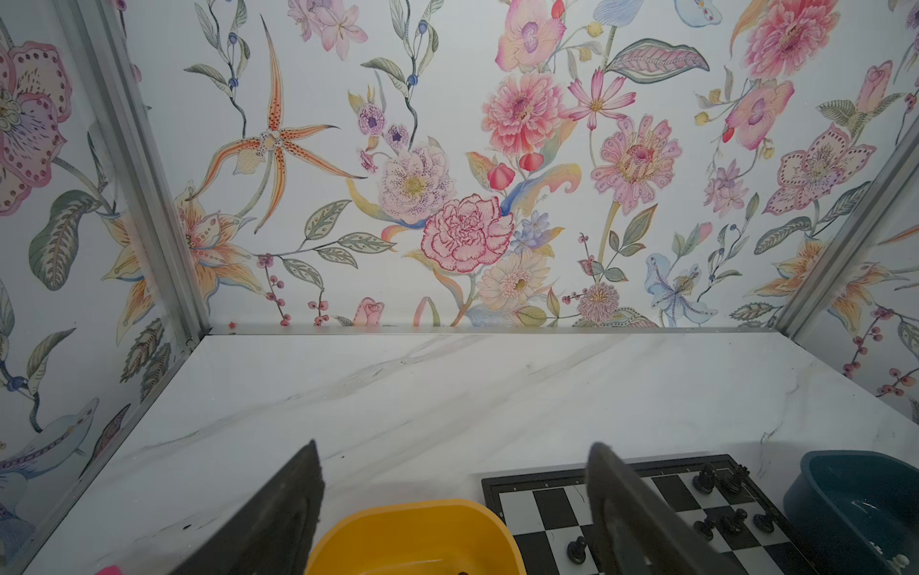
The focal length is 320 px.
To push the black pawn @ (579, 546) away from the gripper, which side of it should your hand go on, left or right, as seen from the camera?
Left
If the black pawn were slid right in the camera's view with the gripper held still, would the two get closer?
No
